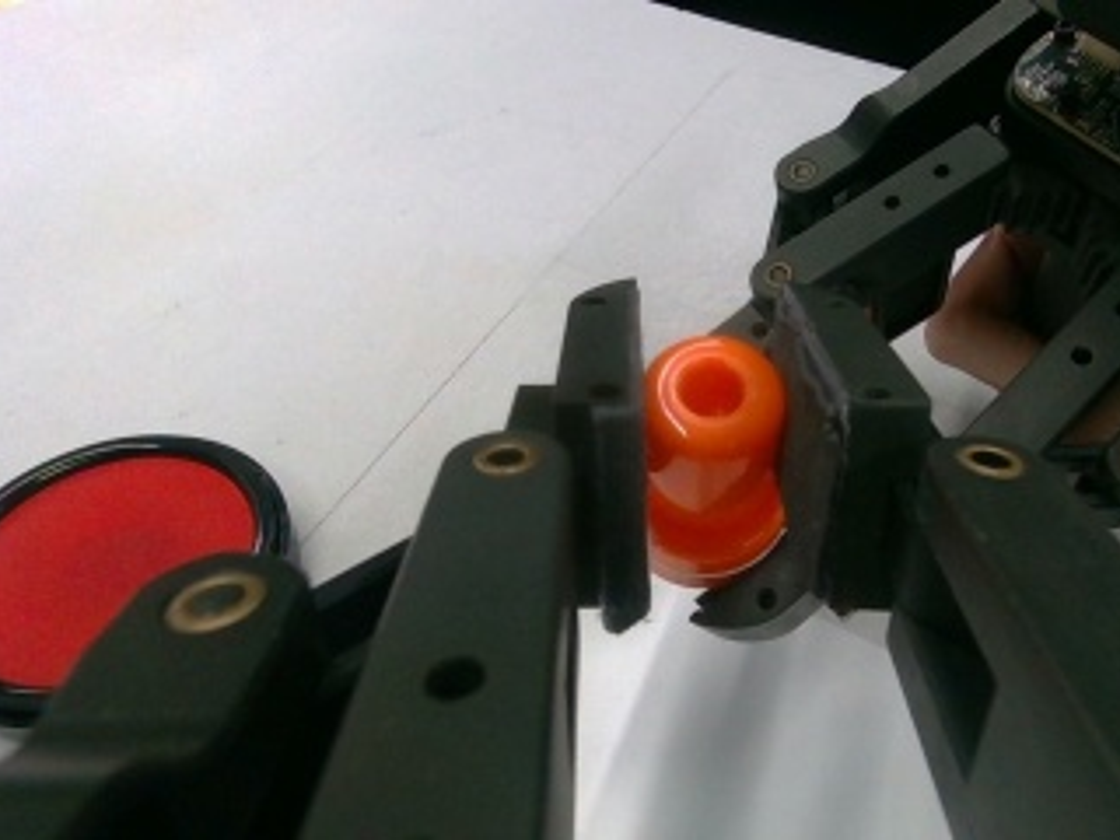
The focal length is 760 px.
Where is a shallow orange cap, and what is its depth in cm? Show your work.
Position in the image: (712, 386)
Opposite edges: (714, 337), (714, 582)
Span in the image = 582 - 337 = 245 px
True span: about 3.4 cm
Distance = focal length * true span / span in the image = 760 * 3.4 / 245 = 10.5 cm
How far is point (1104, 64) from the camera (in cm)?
12.7
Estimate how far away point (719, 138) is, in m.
0.34
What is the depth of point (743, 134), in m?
0.34
